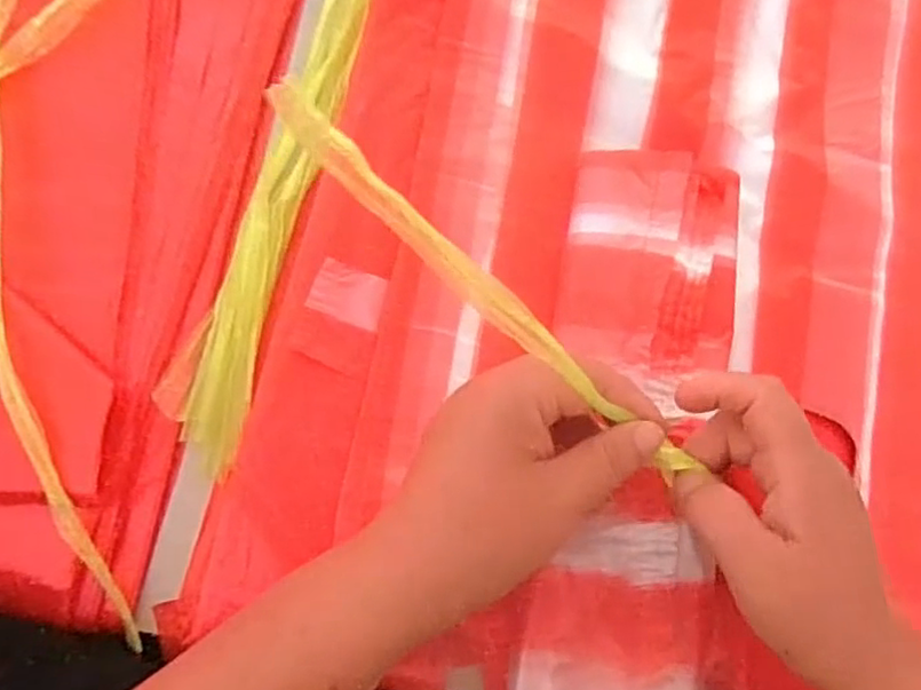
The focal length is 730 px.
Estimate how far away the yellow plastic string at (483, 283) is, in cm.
27.0
